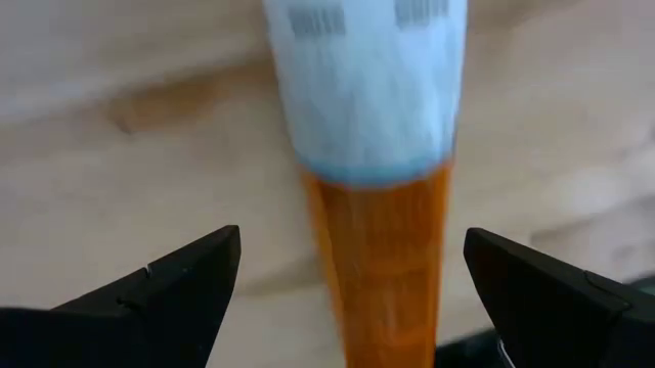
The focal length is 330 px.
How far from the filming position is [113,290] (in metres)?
0.063

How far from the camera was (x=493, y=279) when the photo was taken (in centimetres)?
9.1

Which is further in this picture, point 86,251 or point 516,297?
point 86,251

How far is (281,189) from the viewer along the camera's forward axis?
14.3 cm

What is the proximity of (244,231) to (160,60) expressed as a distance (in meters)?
0.078

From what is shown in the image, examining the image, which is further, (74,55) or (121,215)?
(121,215)

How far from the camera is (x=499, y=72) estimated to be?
13.3 centimetres

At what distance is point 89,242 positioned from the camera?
13.7 cm

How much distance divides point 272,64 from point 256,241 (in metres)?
0.081

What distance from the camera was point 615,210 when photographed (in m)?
0.211

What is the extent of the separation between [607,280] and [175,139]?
13.2 cm

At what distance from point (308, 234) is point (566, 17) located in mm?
140

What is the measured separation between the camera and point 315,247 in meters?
0.167

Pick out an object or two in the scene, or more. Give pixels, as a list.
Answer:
- tube (374, 235)

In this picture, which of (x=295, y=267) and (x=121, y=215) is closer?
(x=121, y=215)

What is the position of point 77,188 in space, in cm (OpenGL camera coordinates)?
(-9.4, -0.1, -12.2)

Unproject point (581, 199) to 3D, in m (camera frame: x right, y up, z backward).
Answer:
(0.150, -0.008, -0.195)

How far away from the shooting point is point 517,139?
156mm
